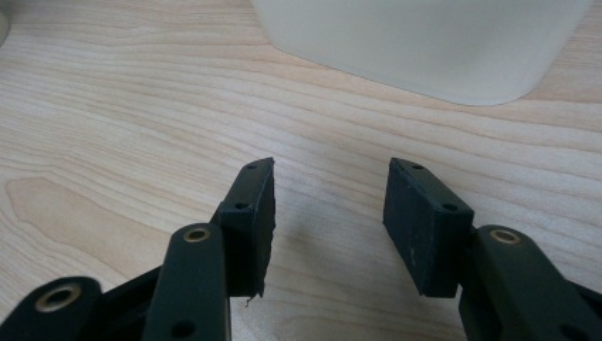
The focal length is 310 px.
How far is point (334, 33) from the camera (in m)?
0.133
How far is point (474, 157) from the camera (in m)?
0.114
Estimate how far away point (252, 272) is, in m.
0.072
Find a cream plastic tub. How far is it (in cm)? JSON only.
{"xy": [463, 51], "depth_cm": 10.7}
